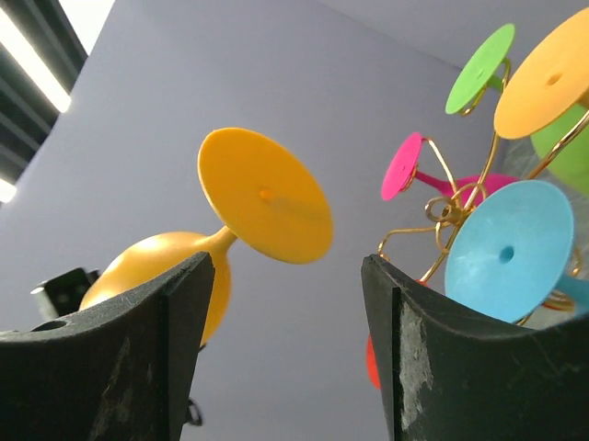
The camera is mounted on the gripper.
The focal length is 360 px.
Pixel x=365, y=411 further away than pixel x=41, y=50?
no
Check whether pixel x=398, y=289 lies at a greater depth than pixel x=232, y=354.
no
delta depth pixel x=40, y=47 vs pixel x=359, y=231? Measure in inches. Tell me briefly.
The camera's distance to pixel x=40, y=47 is greater than its distance to pixel x=359, y=231 by 60 in.
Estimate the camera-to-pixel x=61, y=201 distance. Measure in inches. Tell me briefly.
The distance between the lens and pixel x=61, y=201 is 26 in.
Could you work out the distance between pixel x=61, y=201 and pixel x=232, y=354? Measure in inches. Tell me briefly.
Going straight from pixel x=61, y=201 to pixel x=232, y=354 covers 17 in.
